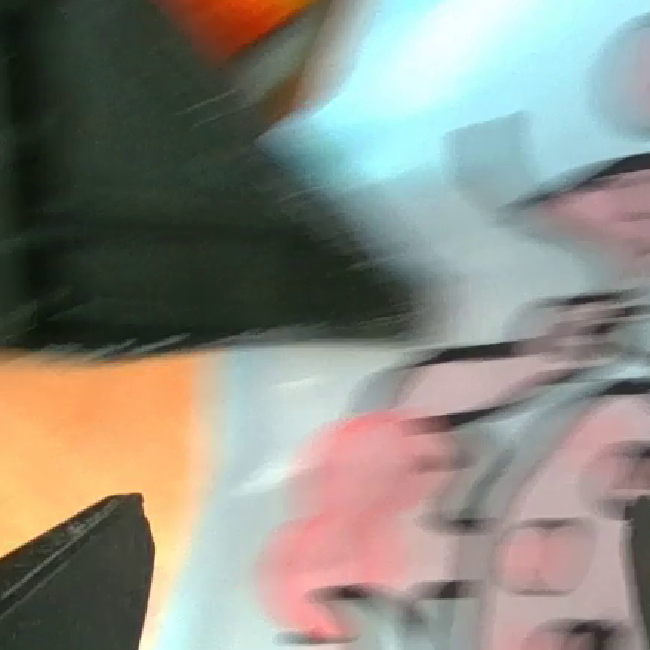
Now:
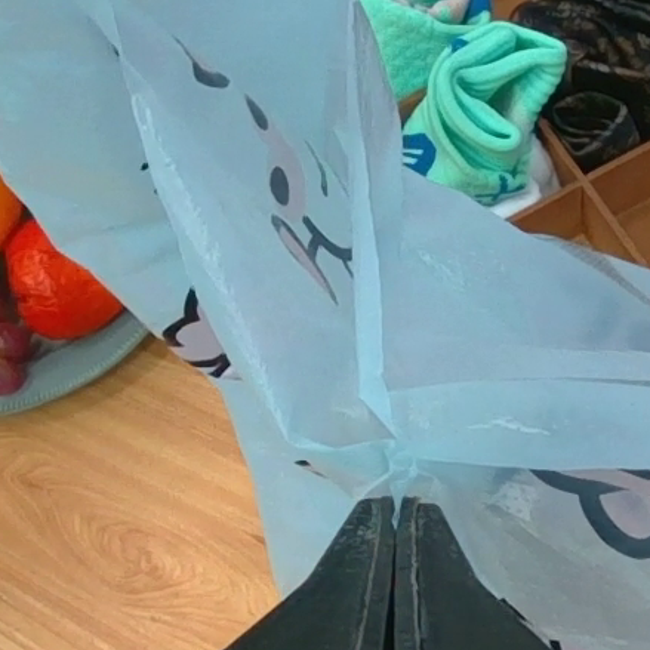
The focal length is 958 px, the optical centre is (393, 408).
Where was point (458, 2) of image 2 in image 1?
out of view
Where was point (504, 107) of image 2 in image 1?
out of view
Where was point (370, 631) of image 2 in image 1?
on the gripper
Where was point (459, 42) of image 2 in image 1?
out of view
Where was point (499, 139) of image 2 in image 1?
out of view
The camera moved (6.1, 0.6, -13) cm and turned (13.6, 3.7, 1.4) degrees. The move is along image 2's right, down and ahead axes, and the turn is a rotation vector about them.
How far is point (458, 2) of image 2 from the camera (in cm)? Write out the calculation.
In image 1: out of view, so can't triangulate
Estimated depth ≈ 43.5 cm
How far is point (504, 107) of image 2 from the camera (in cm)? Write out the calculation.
In image 1: out of view, so can't triangulate
Estimated depth ≈ 42.3 cm
